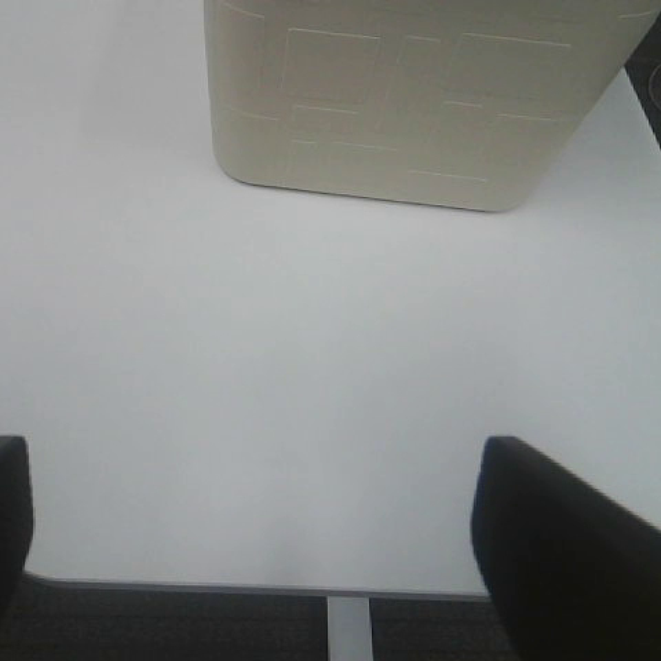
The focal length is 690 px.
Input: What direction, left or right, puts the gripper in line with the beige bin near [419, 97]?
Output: Confirmed: right.
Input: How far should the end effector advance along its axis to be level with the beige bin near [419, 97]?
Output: 11.6 inches from the fingertips.
